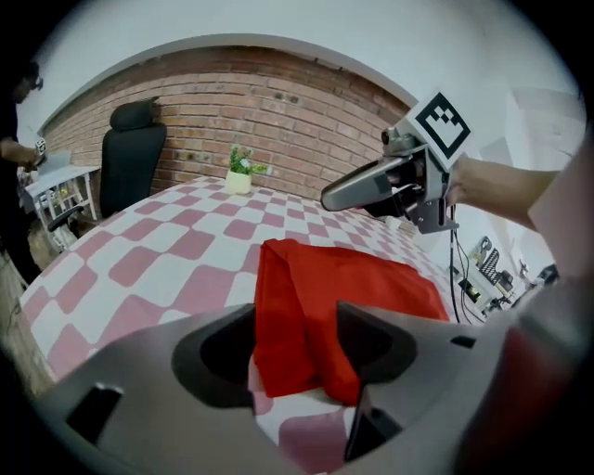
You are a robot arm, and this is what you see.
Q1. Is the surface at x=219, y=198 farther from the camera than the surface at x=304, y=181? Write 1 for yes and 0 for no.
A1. 0

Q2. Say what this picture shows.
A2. A gripper's view of a red cloth on a checkered tabletop, with a second hand-held gripper nearby and a brick wall behind.

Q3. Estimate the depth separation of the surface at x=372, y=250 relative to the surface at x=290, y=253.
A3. 17.6 cm

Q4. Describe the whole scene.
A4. A folded red cloth lies on a table with a pink and white checkered covering, with gripper jaws in the foreground and another gripper device held by a hand on the right. A small potted plant stands toward the back of the table. Behind it are a brick wall, white walls and a black office chair.

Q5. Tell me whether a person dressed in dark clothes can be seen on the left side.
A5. Yes, partly in view.

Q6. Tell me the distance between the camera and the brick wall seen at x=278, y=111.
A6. 50.4 cm

